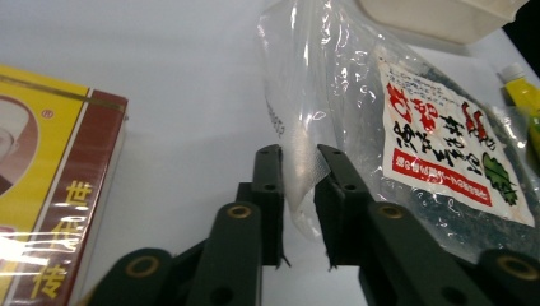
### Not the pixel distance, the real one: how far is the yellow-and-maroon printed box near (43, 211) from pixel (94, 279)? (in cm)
3.1 cm

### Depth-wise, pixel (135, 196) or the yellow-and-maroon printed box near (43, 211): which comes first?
the yellow-and-maroon printed box near (43, 211)

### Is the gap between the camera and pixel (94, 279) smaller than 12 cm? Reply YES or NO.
YES

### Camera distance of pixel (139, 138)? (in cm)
11.3 cm

